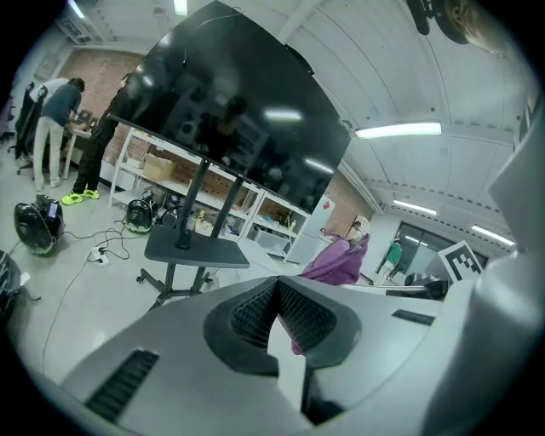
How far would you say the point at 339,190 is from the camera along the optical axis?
3.294m

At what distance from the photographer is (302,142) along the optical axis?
2.192 ft

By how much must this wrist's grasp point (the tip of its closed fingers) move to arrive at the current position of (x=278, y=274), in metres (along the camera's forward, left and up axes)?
(0.963, -0.024, -0.463)

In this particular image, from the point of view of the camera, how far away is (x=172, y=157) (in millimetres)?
1657

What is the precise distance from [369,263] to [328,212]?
335.5 cm

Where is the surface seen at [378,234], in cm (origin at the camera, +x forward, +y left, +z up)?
(412.1, -395.5, -71.8)

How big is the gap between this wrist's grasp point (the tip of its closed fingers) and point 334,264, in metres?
0.064

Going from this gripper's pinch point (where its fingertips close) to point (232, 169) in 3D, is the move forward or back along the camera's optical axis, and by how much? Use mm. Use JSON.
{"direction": "forward", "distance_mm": 439}

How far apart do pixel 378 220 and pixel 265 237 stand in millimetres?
4792

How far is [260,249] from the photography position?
1.596m

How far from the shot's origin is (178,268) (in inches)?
40.45

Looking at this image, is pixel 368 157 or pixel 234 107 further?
pixel 368 157

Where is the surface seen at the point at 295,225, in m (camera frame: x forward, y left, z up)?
(2.502, -0.421, -0.185)

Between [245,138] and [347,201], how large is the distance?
12.565ft

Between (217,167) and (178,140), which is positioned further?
(217,167)

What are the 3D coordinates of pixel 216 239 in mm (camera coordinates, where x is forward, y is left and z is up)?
(714, 338, -140)

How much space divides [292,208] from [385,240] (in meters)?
4.314

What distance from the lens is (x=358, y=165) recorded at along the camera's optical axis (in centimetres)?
298.9

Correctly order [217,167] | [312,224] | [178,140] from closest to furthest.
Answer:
[178,140]
[217,167]
[312,224]

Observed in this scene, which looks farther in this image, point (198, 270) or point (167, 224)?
point (167, 224)

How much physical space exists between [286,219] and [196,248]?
232.7cm

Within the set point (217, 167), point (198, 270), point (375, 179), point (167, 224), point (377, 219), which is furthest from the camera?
point (377, 219)

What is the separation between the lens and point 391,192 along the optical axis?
3.140 meters

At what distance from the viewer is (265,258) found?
53.27 inches

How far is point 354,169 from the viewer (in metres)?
3.314

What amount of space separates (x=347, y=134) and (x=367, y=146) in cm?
206.8

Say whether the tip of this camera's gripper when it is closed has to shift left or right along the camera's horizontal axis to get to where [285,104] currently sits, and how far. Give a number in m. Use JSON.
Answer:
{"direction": "right", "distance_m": 0.048}
